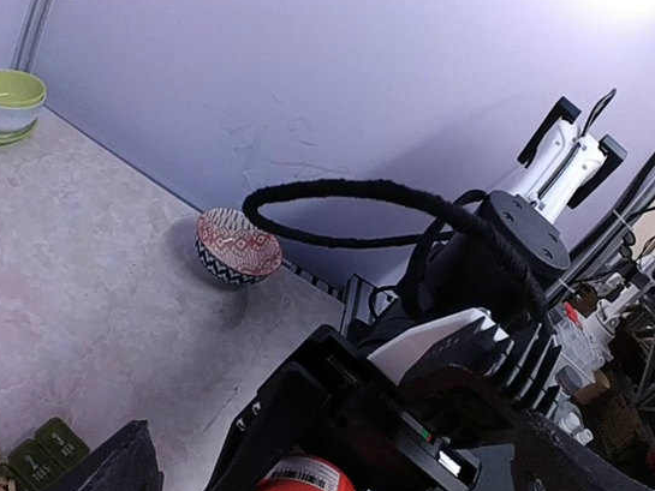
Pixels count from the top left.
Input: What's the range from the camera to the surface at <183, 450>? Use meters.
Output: 0.330 meters
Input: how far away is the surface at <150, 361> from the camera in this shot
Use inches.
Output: 15.0 inches
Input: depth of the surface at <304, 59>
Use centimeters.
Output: 56.2 centimeters
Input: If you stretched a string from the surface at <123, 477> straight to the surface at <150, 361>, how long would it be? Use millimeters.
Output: 333 millimeters
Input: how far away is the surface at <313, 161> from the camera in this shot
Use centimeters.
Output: 63.3 centimeters
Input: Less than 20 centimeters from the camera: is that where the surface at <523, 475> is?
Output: yes
